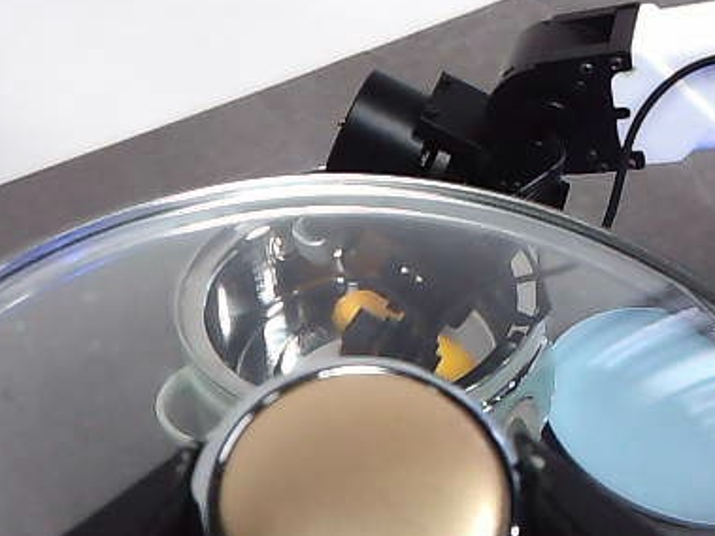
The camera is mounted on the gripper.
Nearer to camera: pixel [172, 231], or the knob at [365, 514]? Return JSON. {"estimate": "knob at [365, 514]"}
